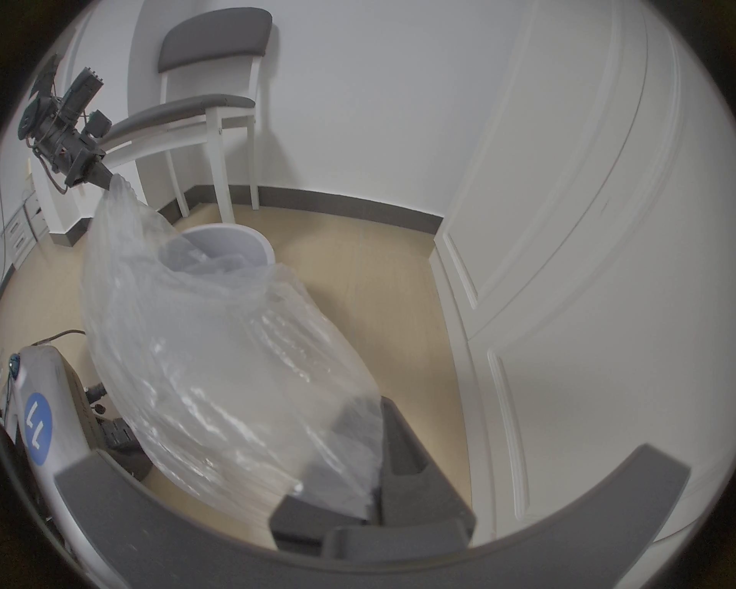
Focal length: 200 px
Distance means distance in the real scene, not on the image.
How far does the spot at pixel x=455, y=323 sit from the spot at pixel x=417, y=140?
63.1 centimetres or so.

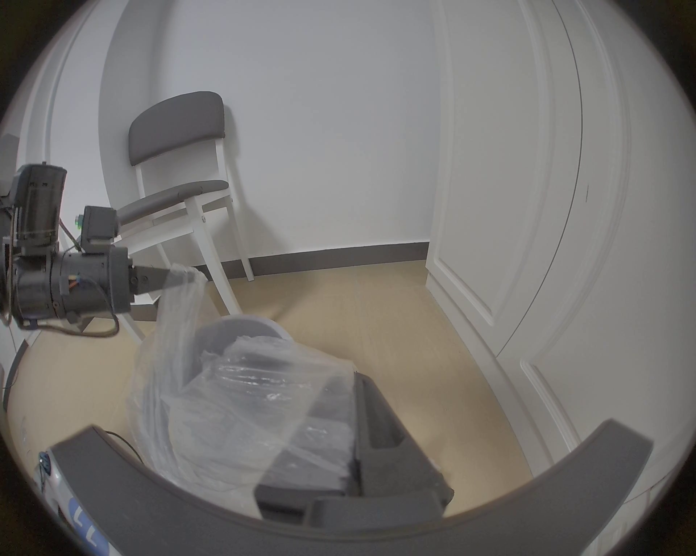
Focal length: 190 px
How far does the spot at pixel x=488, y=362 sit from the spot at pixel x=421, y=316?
25.0 centimetres or so.

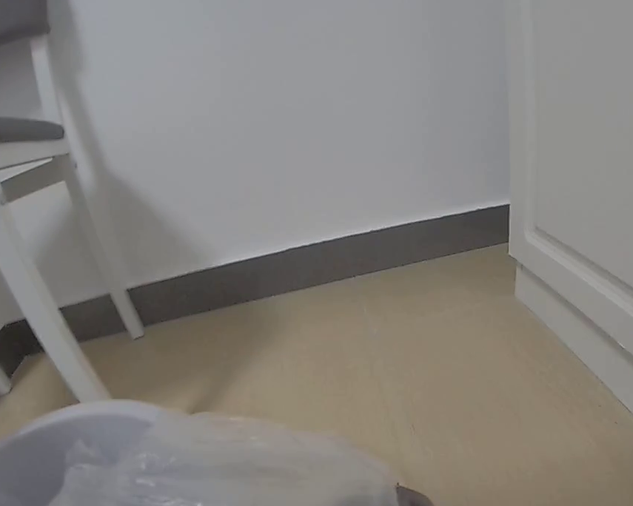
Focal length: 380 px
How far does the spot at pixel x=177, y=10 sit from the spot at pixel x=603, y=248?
72.8 centimetres or so.

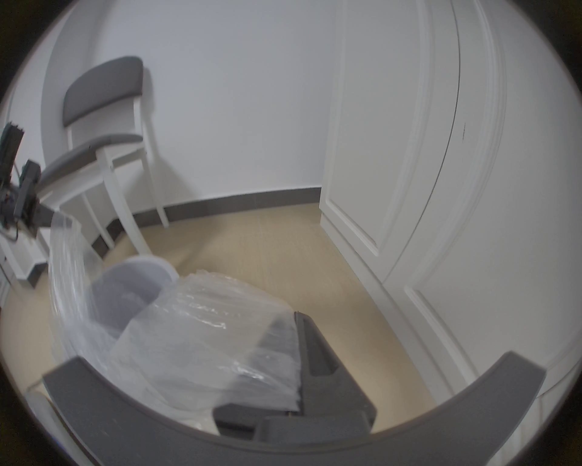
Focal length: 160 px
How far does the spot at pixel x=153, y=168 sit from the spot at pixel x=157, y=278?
61.9 centimetres or so.

